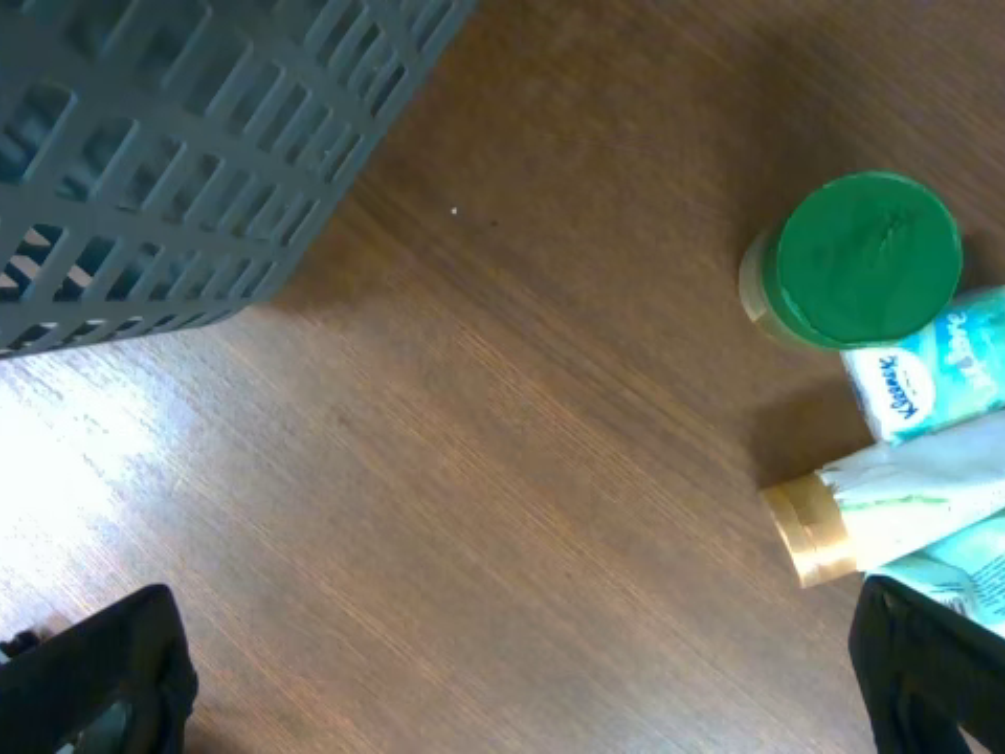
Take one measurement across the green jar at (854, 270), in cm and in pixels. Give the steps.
Real span ≈ 6.3 cm
Edges: (799, 206), (910, 334)
Apparent span = √((910 - 799)² + (334 - 206)²) = 169 px
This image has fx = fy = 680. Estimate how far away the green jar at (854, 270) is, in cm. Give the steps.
Depth = focal length · real span / apparent span = 680 · 6.3 / 169 = 25.3 cm
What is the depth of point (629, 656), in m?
0.35
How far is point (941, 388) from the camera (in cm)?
29.9
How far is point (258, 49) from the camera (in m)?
0.20
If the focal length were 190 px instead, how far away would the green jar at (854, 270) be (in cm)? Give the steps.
Depth = focal length · real span / apparent span = 190 · 6.3 / 169 = 7.1 cm
